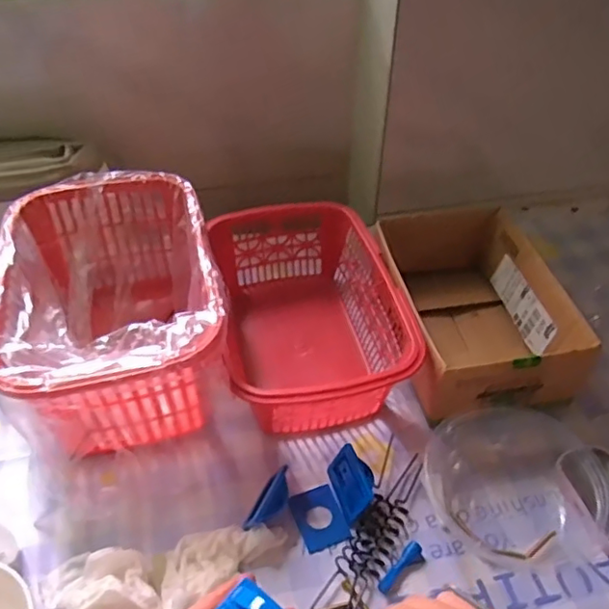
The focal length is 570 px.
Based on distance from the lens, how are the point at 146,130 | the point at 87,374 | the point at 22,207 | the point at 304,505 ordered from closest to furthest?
the point at 87,374
the point at 304,505
the point at 22,207
the point at 146,130

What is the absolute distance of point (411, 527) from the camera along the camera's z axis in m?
0.39

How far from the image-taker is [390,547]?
38.3 cm

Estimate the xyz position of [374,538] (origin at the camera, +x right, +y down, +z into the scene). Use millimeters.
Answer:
(47, 157, 386)

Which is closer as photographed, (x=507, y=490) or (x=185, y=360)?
(x=185, y=360)

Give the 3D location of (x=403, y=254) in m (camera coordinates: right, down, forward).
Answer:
(0.099, -0.050, 0.577)

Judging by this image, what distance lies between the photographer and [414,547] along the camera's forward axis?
14.92 inches

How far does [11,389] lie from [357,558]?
0.791 ft

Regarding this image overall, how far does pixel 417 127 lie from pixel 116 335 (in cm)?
35.2

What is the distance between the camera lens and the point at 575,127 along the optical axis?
2.073 ft

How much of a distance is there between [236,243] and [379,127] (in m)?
0.19

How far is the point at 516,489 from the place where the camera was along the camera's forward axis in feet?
1.36

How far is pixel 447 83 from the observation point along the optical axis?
1.789ft

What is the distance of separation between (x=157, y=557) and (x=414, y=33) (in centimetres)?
46.2

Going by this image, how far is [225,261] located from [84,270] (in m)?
0.12

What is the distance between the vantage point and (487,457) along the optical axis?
1.389 ft

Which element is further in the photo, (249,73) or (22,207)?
(249,73)

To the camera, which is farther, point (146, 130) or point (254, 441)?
point (146, 130)

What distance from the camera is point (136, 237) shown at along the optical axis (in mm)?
536

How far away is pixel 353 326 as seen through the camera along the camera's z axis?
0.53m

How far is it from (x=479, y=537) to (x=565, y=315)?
0.18 meters

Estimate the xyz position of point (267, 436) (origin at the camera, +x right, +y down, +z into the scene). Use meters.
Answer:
(-0.029, 0.102, 0.445)

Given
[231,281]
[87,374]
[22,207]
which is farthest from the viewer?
[231,281]
